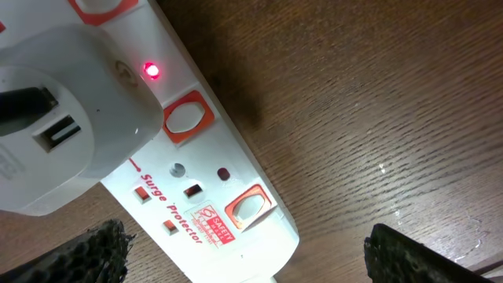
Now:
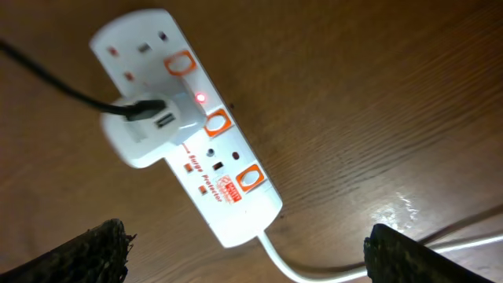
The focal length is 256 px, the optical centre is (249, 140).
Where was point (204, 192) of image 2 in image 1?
[173, 229]
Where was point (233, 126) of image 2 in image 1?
[218, 121]
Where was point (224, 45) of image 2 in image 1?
out of view
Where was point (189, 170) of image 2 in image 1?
[144, 197]
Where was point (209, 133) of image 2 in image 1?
[173, 137]
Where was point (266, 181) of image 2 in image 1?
[276, 209]
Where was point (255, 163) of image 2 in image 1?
[257, 182]
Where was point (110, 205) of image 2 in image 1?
[31, 235]
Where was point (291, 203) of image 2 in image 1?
[308, 226]
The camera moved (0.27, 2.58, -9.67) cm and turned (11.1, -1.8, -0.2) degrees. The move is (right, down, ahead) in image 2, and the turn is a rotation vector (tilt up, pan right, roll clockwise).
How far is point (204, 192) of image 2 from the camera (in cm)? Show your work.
Same point in image 1: (173, 229)
Lens distortion: small
Without the rotation = (173, 229) rotated by (-11.1, 1.8, 0.2) degrees = (175, 288)
Parallax in y = 288 - 192 = 96 px
Pixels from centre = 288 - 140 = 148 px
Depth = (focal length * move down - pixels from centre * move ahead) / parallax = (256 * 2.58 - 148 * (-9.67)) / 96 = (660.48 - (-1431.16)) / 96 = 2091.64 / 96 = 21.8 cm
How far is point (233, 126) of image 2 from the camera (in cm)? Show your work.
Same point in image 1: (218, 121)
Lens distortion: small
Without the rotation = (218, 121) rotated by (-11.1, 1.8, 0.2) degrees = (226, 171)
Parallax in y = 171 - 126 = 45 px
Pixels from centre = 171 - 140 = 31 px
Depth = (focal length * move down - pixels from centre * move ahead) / parallax = (256 * 2.58 - 31 * (-9.67)) / 45 = (660.48 - (-299.77)) / 45 = 960.25 / 45 = 21.3 cm
